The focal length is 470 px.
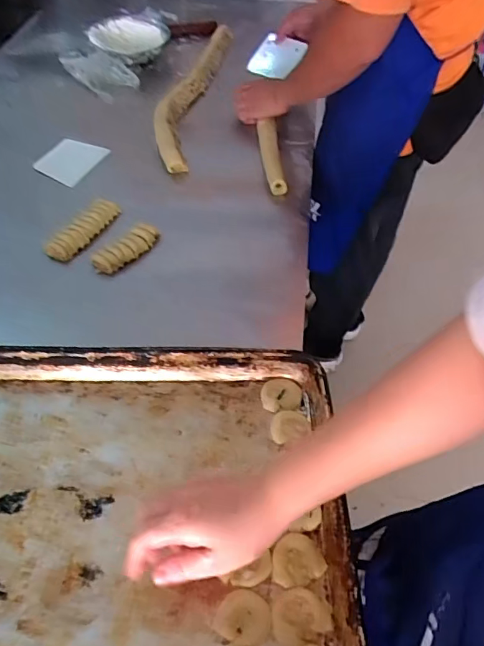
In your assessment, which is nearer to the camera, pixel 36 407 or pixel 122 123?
pixel 36 407

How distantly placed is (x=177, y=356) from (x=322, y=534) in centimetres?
25.2

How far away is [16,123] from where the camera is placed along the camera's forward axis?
3.628ft

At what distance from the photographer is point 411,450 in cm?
36.6

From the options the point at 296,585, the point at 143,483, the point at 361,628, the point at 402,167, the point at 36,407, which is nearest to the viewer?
the point at 361,628

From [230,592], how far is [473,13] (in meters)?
0.867

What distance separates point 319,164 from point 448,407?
0.728m

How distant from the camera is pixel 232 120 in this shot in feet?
3.378

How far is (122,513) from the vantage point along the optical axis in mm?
489

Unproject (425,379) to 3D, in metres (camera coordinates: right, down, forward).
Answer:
(0.138, 0.042, 0.353)

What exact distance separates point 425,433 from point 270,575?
0.215 meters

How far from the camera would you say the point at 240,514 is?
38.1 cm

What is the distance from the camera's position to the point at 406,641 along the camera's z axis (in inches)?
16.48

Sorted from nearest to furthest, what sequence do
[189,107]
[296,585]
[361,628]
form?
1. [361,628]
2. [296,585]
3. [189,107]

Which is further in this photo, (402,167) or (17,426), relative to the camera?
(402,167)

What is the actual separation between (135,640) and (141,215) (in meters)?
0.636

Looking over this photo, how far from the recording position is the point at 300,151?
0.961 meters

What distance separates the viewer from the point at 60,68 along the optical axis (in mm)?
1126

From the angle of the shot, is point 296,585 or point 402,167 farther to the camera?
point 402,167

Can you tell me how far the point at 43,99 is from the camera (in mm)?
1085

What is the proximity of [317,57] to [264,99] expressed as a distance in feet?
0.779

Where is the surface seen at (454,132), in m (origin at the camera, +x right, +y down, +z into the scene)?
(0.401, -0.360, 0.894)

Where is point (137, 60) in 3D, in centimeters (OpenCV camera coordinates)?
(-25.9, -65.2, 118.0)
